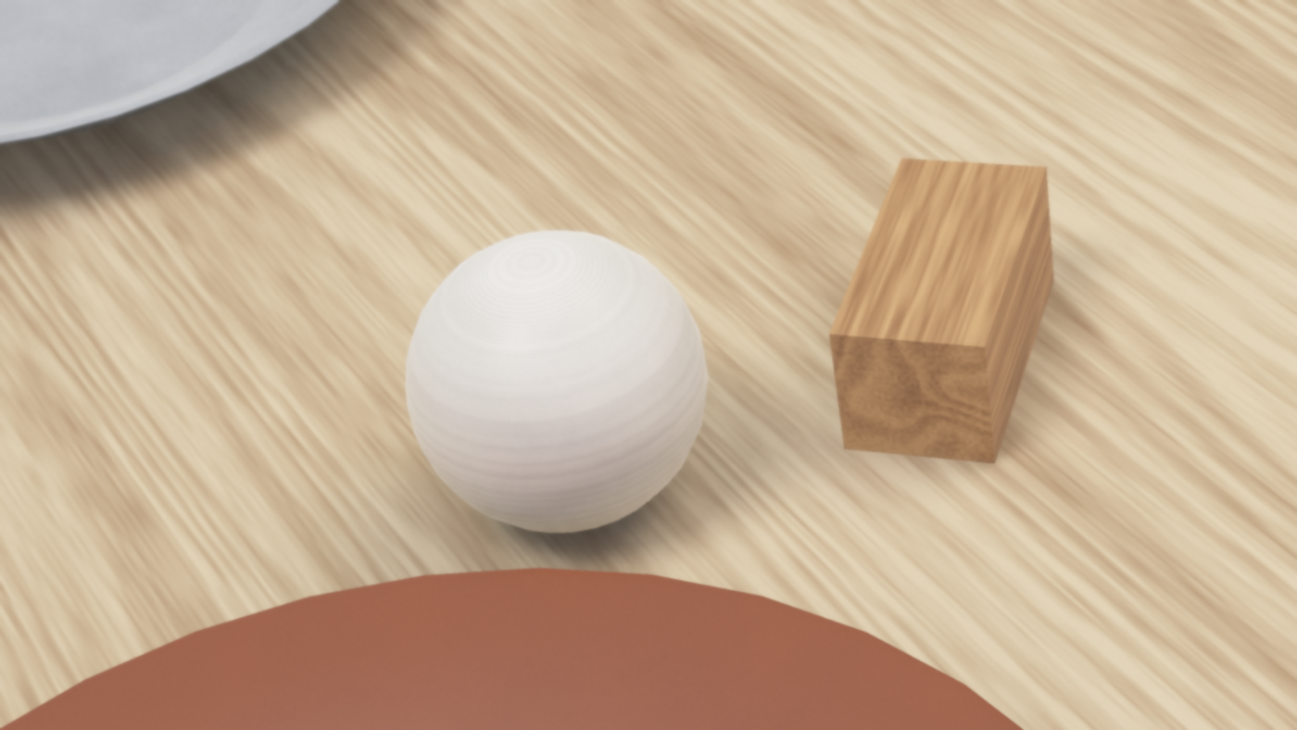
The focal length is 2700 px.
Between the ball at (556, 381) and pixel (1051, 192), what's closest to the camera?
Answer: The ball at (556, 381)
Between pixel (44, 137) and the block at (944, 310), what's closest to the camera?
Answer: The block at (944, 310)
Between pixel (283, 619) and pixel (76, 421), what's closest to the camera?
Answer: Pixel (283, 619)
